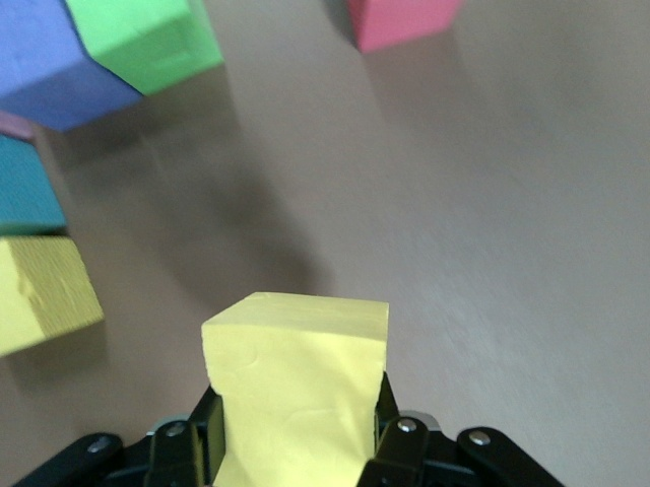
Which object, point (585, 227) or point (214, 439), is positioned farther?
point (585, 227)

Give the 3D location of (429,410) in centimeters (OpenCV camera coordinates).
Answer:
(6.9, 11.2, 26.5)

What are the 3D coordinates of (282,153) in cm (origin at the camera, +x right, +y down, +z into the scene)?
(-3.0, -6.1, 26.3)

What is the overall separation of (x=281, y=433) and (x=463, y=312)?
168mm

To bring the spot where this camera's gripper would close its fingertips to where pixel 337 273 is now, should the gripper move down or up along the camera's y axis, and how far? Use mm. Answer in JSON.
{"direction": "up", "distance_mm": 41}

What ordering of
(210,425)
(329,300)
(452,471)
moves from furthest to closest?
(329,300), (210,425), (452,471)

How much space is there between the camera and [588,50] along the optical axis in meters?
0.258

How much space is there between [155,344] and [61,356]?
0.068 meters

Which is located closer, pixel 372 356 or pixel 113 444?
pixel 113 444

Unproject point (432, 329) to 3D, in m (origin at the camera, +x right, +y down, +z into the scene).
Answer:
(0.071, 0.057, 0.264)

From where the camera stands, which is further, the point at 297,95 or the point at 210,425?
the point at 297,95

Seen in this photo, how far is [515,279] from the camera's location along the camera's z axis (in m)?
0.262

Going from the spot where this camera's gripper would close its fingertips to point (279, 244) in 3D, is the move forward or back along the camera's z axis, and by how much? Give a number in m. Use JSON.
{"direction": "forward", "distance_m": 0.101}

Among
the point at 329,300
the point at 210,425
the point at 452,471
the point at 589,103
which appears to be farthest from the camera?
the point at 589,103

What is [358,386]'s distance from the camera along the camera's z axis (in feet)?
0.427

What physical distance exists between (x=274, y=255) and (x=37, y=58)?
17.0 cm

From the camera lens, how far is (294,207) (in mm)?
264

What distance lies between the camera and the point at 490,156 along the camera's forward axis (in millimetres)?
261

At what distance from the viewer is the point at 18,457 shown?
272 mm

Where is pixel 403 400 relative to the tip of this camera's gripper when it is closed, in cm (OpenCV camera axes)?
(6.3, 4.5, 10.2)

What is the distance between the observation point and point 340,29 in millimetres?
261

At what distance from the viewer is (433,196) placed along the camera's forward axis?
26.2cm

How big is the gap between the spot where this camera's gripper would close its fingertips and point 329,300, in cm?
4.2

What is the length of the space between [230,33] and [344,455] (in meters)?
0.260

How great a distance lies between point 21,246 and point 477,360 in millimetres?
289

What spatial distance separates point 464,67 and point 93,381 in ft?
1.088

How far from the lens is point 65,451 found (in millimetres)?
103
